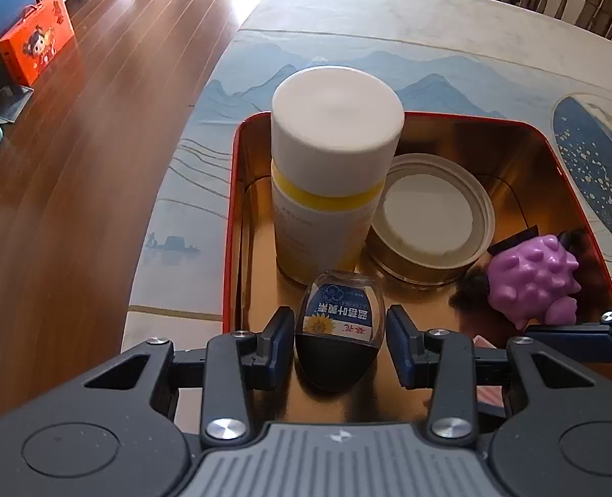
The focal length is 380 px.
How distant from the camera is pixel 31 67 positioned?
54.30 inches

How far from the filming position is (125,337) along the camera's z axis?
0.194 meters

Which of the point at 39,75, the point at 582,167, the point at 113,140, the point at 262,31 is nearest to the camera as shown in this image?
the point at 582,167

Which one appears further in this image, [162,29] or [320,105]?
[162,29]

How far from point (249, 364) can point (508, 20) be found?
0.528m

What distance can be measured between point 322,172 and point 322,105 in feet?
0.073

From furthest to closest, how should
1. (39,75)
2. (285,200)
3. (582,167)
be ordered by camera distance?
(39,75)
(582,167)
(285,200)

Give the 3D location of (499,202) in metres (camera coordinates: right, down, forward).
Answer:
(0.130, -0.030, 0.235)

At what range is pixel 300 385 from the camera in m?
0.181

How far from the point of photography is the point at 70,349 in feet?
2.923

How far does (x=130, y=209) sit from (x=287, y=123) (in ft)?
3.774

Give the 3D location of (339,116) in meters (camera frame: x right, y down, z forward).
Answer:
(0.010, -0.042, 0.117)

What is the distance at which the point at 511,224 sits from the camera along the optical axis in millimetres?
226

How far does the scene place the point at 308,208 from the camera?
138mm

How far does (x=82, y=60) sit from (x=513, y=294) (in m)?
2.092

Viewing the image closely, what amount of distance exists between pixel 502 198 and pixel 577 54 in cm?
35.5

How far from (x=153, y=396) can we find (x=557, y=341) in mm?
165

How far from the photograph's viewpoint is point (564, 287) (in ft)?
0.517

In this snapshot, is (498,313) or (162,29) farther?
(162,29)

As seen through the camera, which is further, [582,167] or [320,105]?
[582,167]

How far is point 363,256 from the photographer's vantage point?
212 mm

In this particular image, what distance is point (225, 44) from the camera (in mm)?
1606

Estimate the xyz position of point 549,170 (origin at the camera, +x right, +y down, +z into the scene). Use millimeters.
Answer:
(143, -45, 190)
